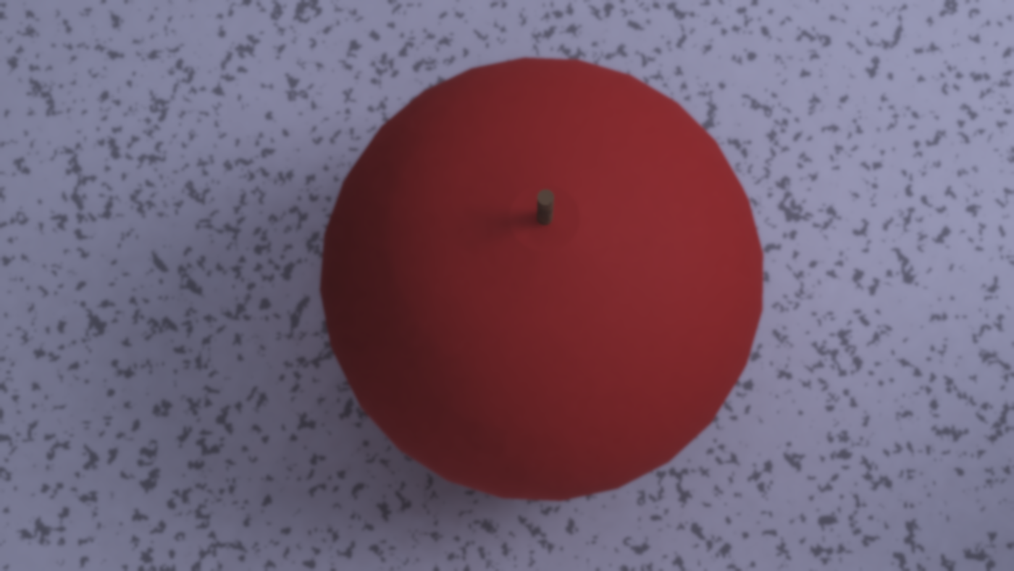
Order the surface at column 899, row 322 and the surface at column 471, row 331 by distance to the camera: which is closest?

The surface at column 471, row 331.

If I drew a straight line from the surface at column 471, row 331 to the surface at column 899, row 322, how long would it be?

~4.2 inches.

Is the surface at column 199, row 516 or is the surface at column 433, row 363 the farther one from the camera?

The surface at column 199, row 516.

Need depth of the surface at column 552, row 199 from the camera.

~10.7 inches.

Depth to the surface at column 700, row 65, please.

~14.4 inches.

